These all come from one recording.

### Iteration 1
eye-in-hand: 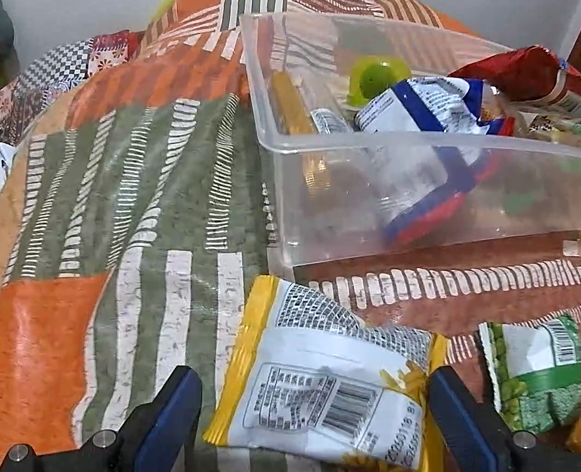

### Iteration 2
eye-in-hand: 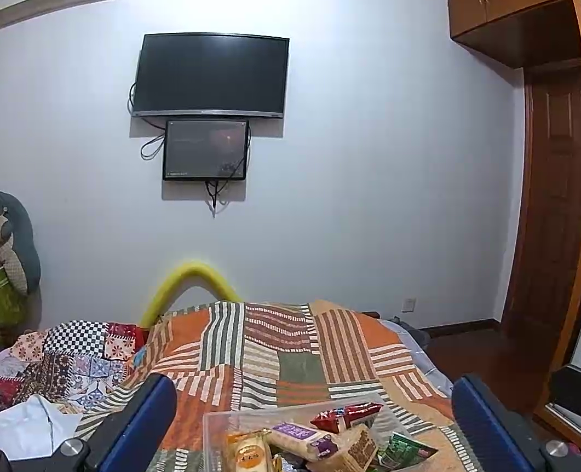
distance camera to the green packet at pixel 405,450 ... 30 centimeters
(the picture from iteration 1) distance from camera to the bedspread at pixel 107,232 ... 17 centimeters
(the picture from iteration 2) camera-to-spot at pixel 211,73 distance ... 145 centimeters
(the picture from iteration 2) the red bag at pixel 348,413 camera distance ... 37 centimeters
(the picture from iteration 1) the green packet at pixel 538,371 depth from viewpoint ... 10 centimeters
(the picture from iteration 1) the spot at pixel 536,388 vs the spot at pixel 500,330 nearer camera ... the spot at pixel 536,388
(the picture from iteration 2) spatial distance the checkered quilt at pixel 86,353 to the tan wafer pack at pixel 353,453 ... 95 centimeters
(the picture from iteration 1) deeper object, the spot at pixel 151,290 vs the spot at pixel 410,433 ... the spot at pixel 151,290
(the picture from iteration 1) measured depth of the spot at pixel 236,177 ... 18 centimeters
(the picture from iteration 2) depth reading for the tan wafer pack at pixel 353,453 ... 30 centimeters
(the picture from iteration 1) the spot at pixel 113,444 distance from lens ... 6 centimeters
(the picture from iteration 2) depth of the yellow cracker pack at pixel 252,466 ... 28 centimeters
